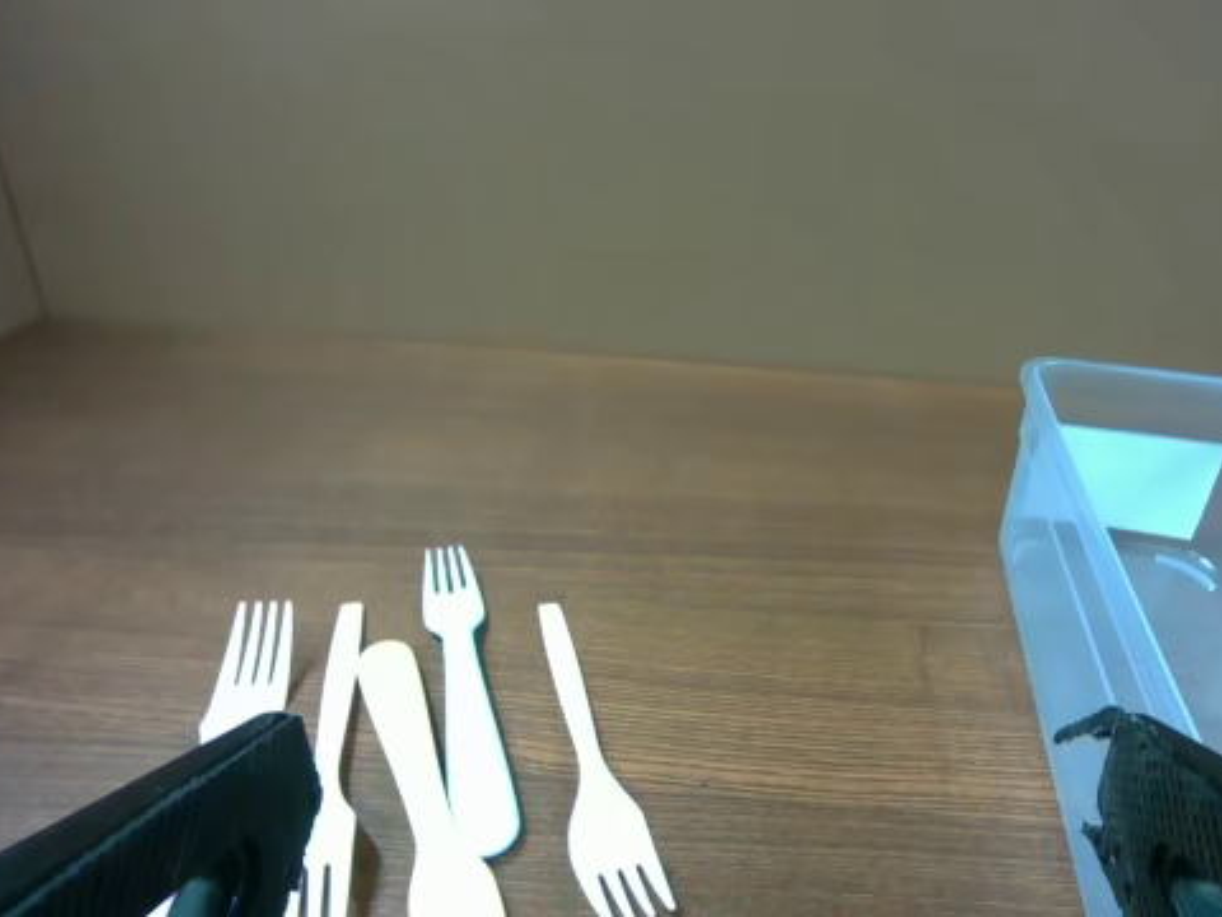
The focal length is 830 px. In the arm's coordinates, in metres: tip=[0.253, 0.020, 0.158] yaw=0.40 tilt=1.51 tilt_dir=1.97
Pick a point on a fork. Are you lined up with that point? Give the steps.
Fork: at (612, 841)
Spot straight below the gripper: below the image
Gap right in the image: about -0.021 m
Gap up in the image: about 0.107 m
Image right, in the arm's axes = (cos(yaw), sin(yaw)) = (cos(0.40), sin(0.40)) = (0.921, 0.389)
Image up, in the arm's axes = (-sin(yaw), cos(yaw)) = (-0.389, 0.921)
Move = gap right * image right + gap up * image up = -0.021 * (0.921, 0.389) + 0.107 * (-0.389, 0.921) = (-0.061, 0.090) m
Target = tip + move = (0.253, 0.020) + (-0.061, 0.090) = (0.192, 0.110) m
Distance to move = sqrt((-0.061)^2 + 0.090^2) = 0.109 m
Lined up (within 0.02 m)? 0.109 >= 0.02, so no
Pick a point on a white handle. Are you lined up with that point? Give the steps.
White handle: at (474, 755)
Spot straight below the gripper: below the image
Gap right in the image: about -0.074 m
Gap up in the image: about 0.136 m
Image right, in the arm's axes = (cos(yaw), sin(yaw)) = (cos(0.40), sin(0.40)) = (0.921, 0.389)
Image up, in the arm's axes = (-sin(yaw), cos(yaw)) = (-0.389, 0.921)
Move = gap right * image right + gap up * image up = -0.074 * (0.921, 0.389) + 0.136 * (-0.389, 0.921) = (-0.121, 0.096) m
Target = tip + move = (0.253, 0.020) + (-0.121, 0.096) = (0.132, 0.116) m
Distance to move = sqrt((-0.121)^2 + 0.096^2) = 0.154 m
Lined up (within 0.02 m)? 0.154 >= 0.02, so no
